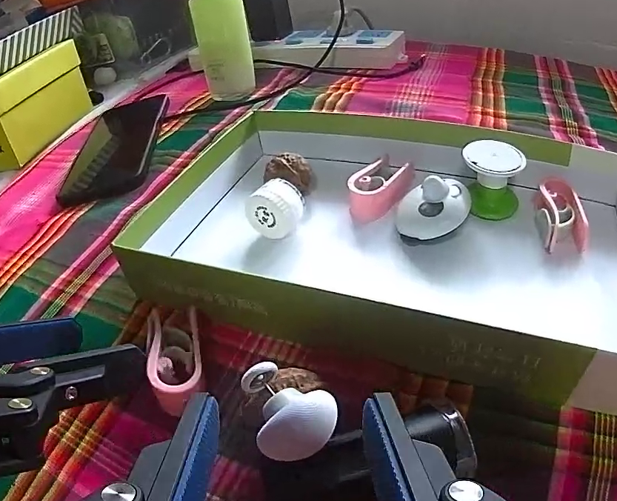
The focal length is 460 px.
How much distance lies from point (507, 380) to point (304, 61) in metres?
0.41

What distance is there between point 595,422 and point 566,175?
0.487ft

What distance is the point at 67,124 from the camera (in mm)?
463

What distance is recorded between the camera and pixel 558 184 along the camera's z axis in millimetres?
222

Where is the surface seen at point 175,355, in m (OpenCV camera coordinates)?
(-0.054, 0.042, 0.176)

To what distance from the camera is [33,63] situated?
39.8 centimetres

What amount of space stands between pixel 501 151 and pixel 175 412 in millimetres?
201

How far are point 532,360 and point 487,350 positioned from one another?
0.054 feet

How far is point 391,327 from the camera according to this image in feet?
0.51

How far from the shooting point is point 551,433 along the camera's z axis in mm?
139

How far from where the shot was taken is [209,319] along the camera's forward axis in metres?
0.20

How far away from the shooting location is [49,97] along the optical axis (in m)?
0.43

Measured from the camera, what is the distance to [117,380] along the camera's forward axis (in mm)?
152

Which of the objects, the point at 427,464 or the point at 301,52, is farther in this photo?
the point at 301,52

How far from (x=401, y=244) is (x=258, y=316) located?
0.09 metres

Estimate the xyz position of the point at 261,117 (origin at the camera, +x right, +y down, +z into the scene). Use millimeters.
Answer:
(-31, -89, 295)

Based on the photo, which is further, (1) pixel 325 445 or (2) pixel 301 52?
(2) pixel 301 52

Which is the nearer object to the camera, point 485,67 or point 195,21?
point 195,21

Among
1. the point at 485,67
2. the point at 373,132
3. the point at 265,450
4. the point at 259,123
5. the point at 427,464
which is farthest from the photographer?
the point at 485,67

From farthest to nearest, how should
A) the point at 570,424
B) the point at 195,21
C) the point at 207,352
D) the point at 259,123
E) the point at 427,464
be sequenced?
the point at 195,21 > the point at 259,123 > the point at 207,352 > the point at 570,424 > the point at 427,464

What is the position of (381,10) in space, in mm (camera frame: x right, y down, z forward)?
(105, -341, 578)

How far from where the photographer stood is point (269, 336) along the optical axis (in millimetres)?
191

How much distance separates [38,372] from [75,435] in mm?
57
